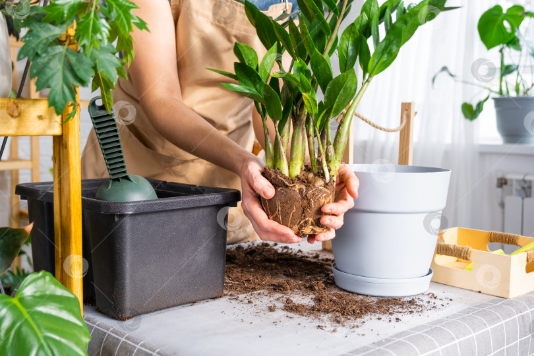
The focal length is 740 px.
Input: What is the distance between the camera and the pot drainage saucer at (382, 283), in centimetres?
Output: Approximately 116.4 centimetres
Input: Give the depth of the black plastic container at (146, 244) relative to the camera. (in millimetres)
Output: Approximately 1047 millimetres
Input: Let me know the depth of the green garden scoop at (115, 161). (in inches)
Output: Approximately 42.4 inches
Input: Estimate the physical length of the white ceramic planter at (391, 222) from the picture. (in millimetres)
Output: Approximately 223 millimetres
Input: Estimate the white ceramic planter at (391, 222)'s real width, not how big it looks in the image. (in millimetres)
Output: Approximately 144 millimetres
